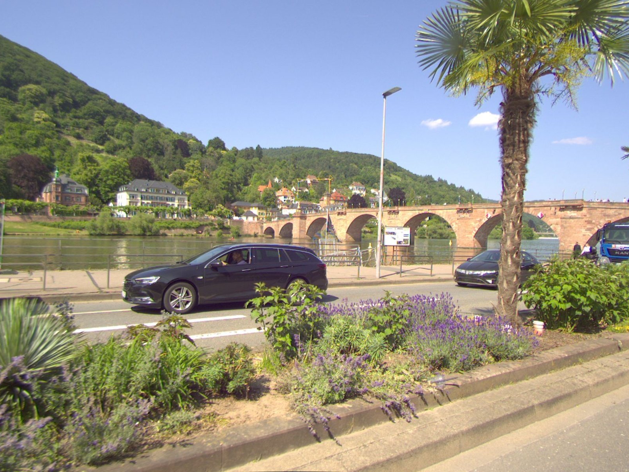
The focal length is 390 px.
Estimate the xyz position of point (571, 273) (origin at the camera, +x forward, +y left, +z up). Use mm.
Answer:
(5667, -3646, -516)

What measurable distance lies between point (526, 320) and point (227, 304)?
6.04m

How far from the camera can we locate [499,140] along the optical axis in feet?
17.1

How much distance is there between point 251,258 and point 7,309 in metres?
5.03

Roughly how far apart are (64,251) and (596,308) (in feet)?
47.4

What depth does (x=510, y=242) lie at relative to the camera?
5102 mm

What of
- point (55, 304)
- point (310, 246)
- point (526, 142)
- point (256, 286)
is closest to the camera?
point (256, 286)

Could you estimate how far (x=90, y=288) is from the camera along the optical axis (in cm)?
960

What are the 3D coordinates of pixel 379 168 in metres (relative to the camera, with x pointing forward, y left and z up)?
(15.73, -2.60, 2.62)

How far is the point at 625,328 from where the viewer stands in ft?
18.2

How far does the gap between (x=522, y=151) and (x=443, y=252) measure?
20.4 metres

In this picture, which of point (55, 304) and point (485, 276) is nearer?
point (55, 304)

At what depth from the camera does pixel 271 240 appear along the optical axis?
57.5 feet

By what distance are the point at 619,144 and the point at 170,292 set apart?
11.1 meters

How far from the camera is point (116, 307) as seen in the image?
8.02 meters

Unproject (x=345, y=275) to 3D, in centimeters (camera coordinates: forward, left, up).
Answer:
(1479, -115, -146)

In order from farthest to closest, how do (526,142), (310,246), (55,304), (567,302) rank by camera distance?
(310,246), (55,304), (567,302), (526,142)

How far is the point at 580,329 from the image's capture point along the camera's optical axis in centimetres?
581

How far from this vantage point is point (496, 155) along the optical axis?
5.25 meters

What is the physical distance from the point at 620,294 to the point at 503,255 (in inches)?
140

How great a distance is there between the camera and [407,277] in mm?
15821

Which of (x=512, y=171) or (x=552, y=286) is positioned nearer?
(x=512, y=171)
